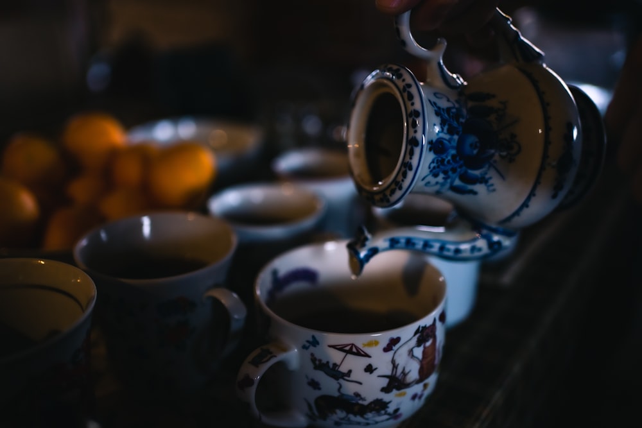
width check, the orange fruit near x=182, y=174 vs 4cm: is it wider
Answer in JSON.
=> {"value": true}
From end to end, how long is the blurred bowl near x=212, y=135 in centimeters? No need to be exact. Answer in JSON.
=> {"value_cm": 12}
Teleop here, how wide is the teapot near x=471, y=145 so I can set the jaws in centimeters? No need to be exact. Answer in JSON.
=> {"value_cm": 14}
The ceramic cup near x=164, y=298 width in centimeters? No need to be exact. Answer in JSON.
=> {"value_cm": 8}
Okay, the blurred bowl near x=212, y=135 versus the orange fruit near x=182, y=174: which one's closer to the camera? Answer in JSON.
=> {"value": "orange fruit"}
